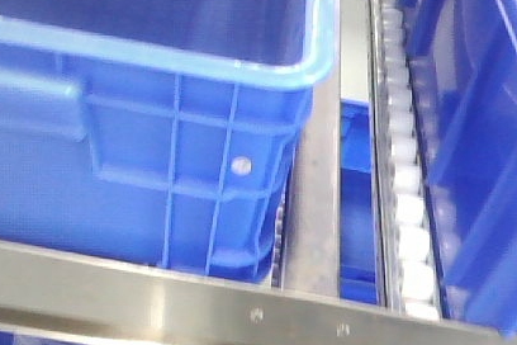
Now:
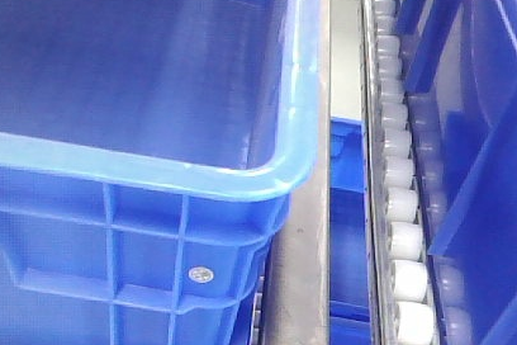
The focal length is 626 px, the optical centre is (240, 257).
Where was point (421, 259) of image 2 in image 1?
[419, 192]
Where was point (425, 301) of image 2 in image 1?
[422, 225]
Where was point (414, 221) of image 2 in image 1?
[414, 162]
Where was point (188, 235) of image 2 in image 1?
[235, 123]
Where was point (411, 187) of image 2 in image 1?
[411, 135]
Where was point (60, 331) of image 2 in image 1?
[123, 223]
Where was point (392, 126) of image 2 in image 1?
[395, 85]
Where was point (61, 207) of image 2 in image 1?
[140, 99]
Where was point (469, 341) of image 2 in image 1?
[457, 248]
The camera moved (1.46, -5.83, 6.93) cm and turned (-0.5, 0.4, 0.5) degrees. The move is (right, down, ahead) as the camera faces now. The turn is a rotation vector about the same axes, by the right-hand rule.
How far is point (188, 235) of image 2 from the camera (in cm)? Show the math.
Match in image 1: (235, 123)
Lens distortion: small
Corrected for the turn = (235, 123) rotated by (0.5, -0.4, -0.5) degrees = (229, 117)
Parallax in y = 117 − 235 = -118 px
Pixels from centre = 117 − 257 = -140 px
Depth = (focal length × move down − pixels from centre × move ahead) / parallax = (626 × (-5.83) − (-140) × 6.93) / (-118) = (-3649.58 − (-970.2)) / (-118) = -2679.38 / (-118) = 22.7 cm
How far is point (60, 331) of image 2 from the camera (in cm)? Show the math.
Match in image 1: (123, 223)
Lens distortion: small
Corrected for the turn = (123, 223) rotated by (0.5, -0.4, -0.5) degrees = (118, 219)
Parallax in y = 219 − 331 = -112 px
Pixels from centre = 219 − 257 = -38 px
Depth = (focal length × move down − pixels from centre × move ahead) / parallax = (626 × (-5.83) − (-38) × 6.93) / (-112) = (-3649.58 − (-263.34)) / (-112) = -3386.24 / (-112) = 30.2 cm
